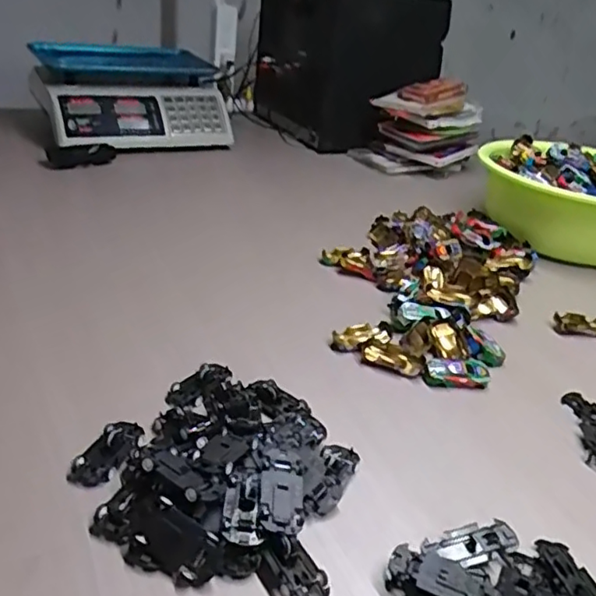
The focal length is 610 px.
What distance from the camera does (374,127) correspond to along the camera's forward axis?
1273 mm

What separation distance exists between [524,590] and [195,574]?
206 millimetres

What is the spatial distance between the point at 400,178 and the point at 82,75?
2.046ft

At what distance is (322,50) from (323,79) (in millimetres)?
62

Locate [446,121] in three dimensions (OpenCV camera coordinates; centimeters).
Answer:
(27.2, -32.3, 111.4)

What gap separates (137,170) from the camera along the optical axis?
1.14 m

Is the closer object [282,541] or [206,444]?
[282,541]

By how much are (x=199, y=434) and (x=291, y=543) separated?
117mm

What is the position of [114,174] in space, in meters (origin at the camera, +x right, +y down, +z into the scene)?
(-0.332, -0.224, 1.112)

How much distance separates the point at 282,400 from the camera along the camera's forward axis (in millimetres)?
533

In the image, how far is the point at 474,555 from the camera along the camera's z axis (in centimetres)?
40.7

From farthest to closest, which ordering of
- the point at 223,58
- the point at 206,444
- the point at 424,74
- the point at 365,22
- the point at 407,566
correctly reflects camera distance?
the point at 223,58 > the point at 424,74 > the point at 365,22 > the point at 206,444 > the point at 407,566

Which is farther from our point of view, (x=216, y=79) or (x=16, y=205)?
(x=216, y=79)

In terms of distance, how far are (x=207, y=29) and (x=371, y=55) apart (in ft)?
1.71

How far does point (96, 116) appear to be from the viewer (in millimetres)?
1115

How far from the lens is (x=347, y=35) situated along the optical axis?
3.771 feet

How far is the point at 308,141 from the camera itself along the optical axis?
4.236ft

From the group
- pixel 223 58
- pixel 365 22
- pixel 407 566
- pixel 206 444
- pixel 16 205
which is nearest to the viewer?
pixel 407 566

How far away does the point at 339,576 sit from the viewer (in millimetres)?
391

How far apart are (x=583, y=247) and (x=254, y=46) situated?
3.052 feet

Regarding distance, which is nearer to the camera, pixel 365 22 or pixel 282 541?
pixel 282 541

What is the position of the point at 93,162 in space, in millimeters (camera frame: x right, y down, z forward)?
(-356, -235, 1067)

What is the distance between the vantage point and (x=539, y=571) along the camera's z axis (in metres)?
0.39
